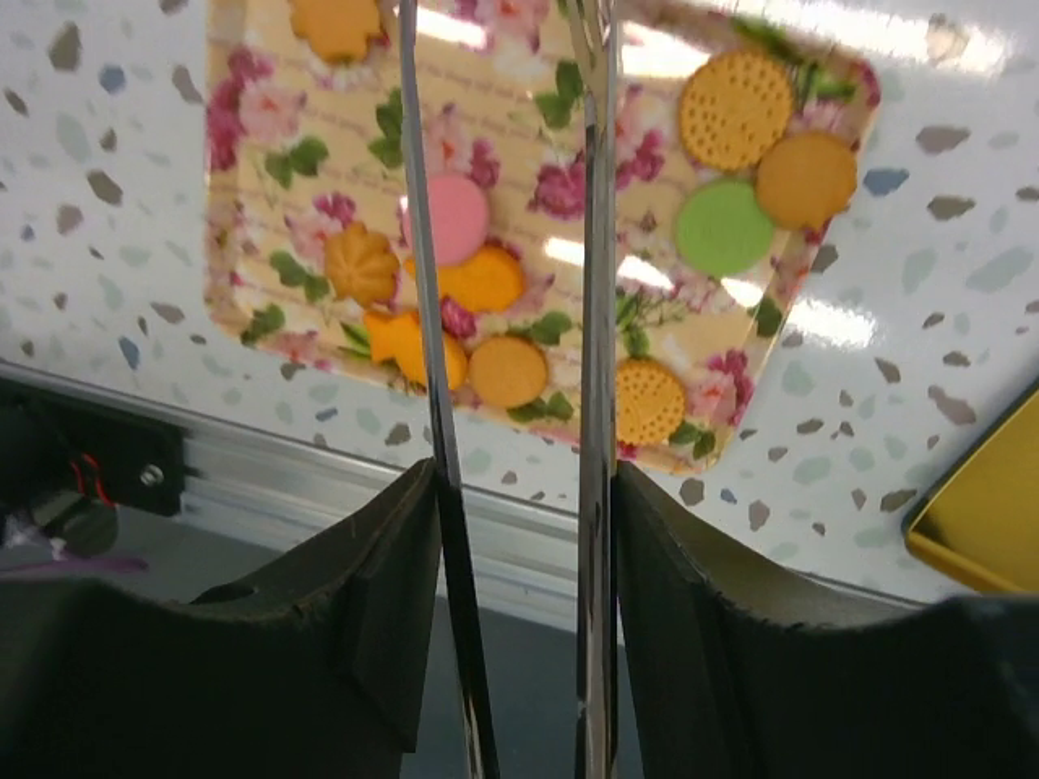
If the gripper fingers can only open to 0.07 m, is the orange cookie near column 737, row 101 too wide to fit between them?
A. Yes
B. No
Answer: B
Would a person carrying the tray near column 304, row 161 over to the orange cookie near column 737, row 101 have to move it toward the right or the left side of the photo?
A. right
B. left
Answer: A
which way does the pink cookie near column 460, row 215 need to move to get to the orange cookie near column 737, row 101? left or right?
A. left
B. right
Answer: B
